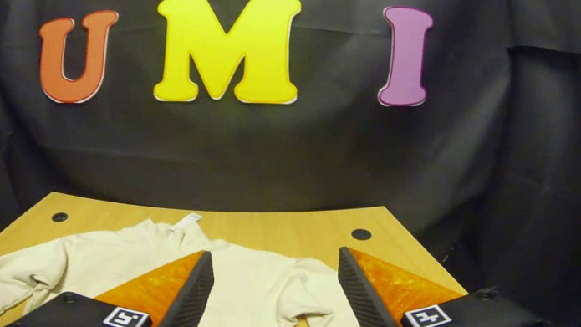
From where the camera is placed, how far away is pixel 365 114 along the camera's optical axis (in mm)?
703

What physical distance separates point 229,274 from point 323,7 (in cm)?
73.9

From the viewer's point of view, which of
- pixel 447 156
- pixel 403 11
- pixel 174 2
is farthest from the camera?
pixel 447 156

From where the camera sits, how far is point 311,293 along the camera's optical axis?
0.456 meters

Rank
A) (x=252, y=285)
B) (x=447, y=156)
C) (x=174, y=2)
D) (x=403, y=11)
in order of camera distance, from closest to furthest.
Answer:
(x=252, y=285), (x=174, y=2), (x=403, y=11), (x=447, y=156)

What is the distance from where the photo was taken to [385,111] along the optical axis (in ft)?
2.329

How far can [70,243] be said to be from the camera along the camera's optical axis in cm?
44.5

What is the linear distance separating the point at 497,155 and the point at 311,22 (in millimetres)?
806

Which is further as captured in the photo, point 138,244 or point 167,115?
point 167,115

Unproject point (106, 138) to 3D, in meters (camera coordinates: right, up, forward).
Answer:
(-0.515, 0.064, 0.623)

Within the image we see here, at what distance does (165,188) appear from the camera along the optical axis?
2.331ft

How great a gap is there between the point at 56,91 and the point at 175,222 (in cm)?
57.1

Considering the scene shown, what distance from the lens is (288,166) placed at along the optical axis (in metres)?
0.731

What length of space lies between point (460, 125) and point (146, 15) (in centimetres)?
100.8

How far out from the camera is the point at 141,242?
1.737 feet

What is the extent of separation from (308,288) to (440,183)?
2.009ft

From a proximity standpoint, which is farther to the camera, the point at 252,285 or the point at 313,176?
the point at 313,176

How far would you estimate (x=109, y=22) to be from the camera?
1.638 ft

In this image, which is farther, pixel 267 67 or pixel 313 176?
pixel 313 176

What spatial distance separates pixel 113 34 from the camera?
1.690ft

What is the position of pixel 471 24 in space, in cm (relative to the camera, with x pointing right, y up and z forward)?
(62.1, 49.7, 63.1)

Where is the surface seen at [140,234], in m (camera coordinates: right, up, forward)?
(-0.353, -0.205, 0.554)

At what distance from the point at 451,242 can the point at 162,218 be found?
1.038m
